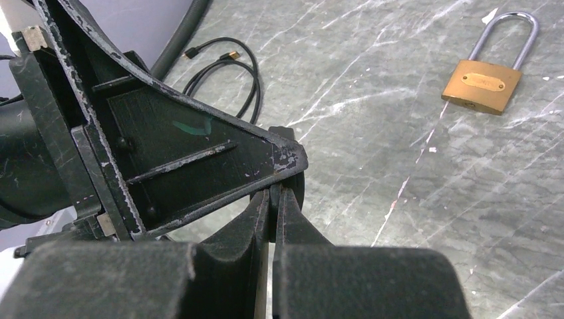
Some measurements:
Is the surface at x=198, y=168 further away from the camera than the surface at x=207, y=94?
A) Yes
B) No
B)
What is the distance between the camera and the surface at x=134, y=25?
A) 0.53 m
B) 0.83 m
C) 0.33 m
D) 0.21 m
A)
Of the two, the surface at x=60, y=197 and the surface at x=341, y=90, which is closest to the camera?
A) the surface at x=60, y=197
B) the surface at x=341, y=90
A)
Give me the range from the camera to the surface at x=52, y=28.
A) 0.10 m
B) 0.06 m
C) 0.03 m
A)
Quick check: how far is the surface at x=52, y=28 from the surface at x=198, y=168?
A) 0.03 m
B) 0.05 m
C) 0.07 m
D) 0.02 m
C)
